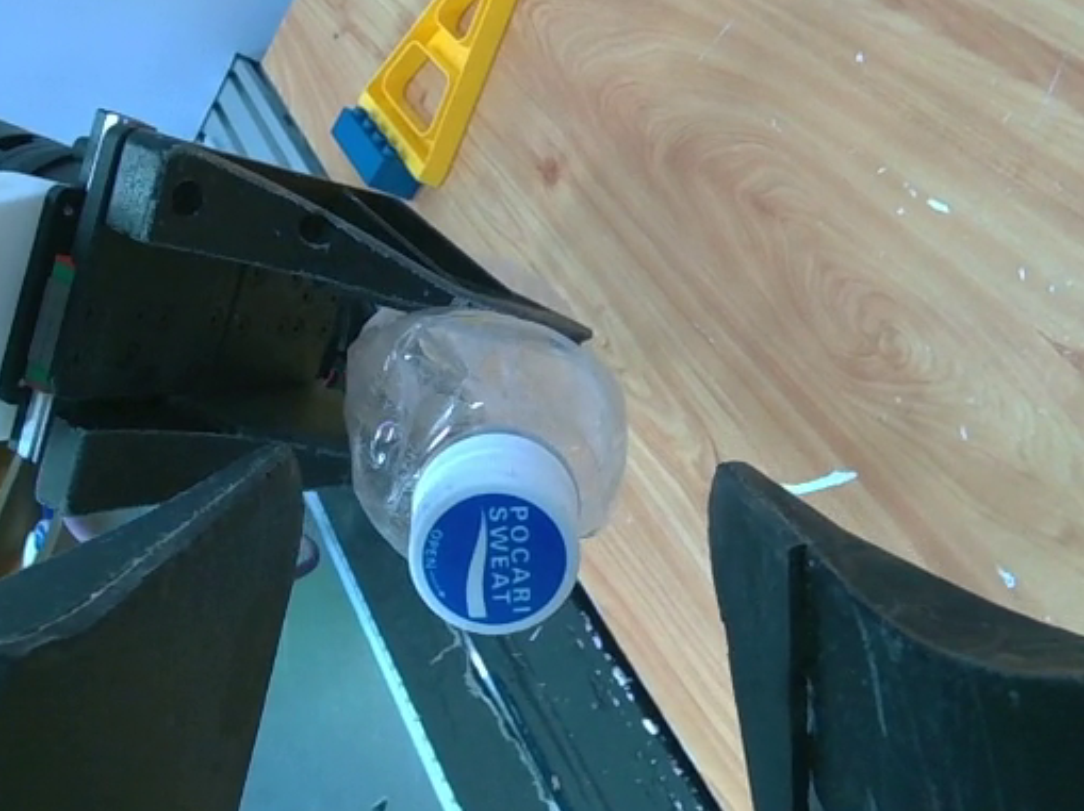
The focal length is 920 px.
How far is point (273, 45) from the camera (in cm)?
69.3
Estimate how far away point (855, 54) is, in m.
0.346
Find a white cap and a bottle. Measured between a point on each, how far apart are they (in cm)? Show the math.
White cap: at (493, 518), depth: about 15.3 cm
Bottle: at (488, 433), depth: about 17.2 cm
Difference in the image plane: about 1.3 cm
Depth difference = 17.2 - 15.3 = 1.9 cm
Total distance = sqrt(difference in the image plane^2 + depth difference^2) = sqrt(1.3^2 + 1.9^2) = 2.3 cm
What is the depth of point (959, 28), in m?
0.318
